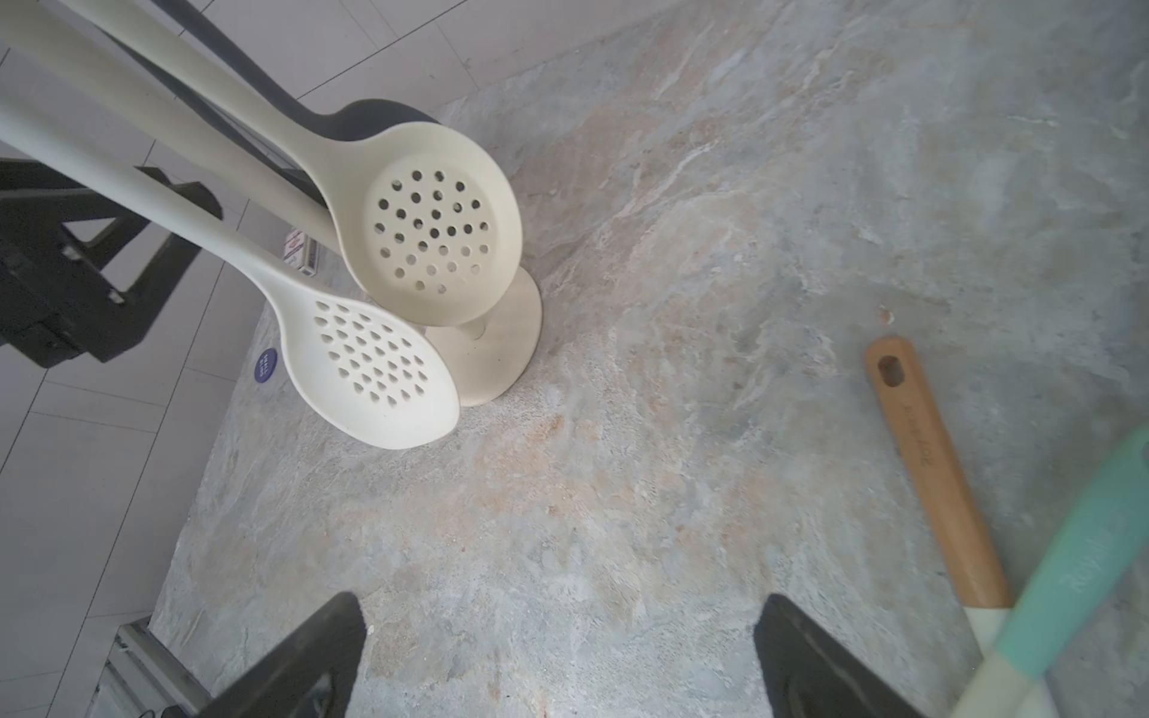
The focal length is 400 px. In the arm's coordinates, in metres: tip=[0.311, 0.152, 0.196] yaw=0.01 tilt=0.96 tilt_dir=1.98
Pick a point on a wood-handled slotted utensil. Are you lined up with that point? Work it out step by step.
Wood-handled slotted utensil: pixel (895, 370)
Spot straight below the gripper: (704, 579)
Offset right in the picture ≈ 0.117 m
Offset up in the picture ≈ 0.101 m
Picture right, in the arm's axes = (cos(yaw), sin(yaw)) = (cos(0.01), sin(0.01)) = (1.000, 0.010)
Picture up, in the arm's axes = (-sin(yaw), cos(yaw)) = (-0.010, 1.000)
Move = offset right · picture right + offset up · picture up = 0.117 · (1.000, 0.010) + 0.101 · (-0.010, 1.000) = (0.116, 0.102) m
New position = tip + move = (0.311, 0.152) + (0.116, 0.102) = (0.427, 0.254) m
Length of the move = √(0.116² + 0.102²) = 0.154 m
Lined up (within 0.02 m)? 0.154 ≥ 0.02, so no
